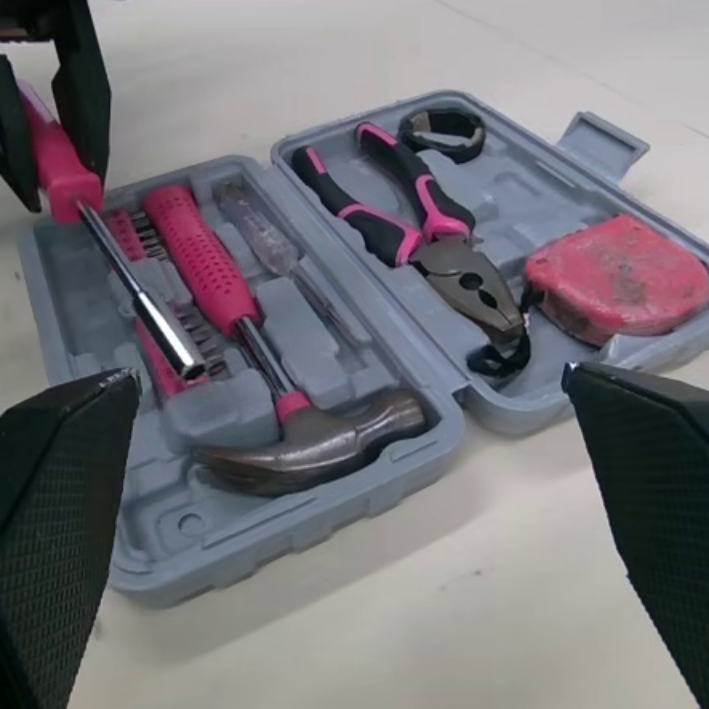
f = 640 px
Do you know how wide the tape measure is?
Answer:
Around 62 mm across.
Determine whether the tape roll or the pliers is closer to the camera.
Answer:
The pliers, it seems.
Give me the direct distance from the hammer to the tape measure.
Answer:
158 mm or so.
